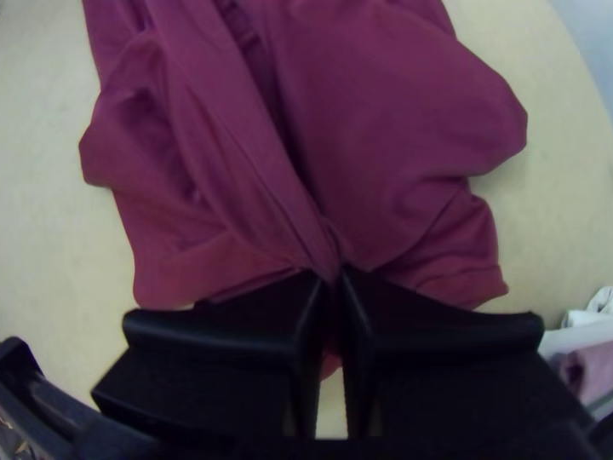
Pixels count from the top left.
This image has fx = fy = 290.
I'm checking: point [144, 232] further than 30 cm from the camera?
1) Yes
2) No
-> 2
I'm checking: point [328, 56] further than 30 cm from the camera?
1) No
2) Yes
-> 1
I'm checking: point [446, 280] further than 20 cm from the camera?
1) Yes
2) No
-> 2
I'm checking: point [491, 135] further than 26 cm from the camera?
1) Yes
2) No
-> 2
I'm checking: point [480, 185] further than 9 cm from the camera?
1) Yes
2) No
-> 1
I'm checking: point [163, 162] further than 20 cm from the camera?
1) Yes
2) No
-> 2
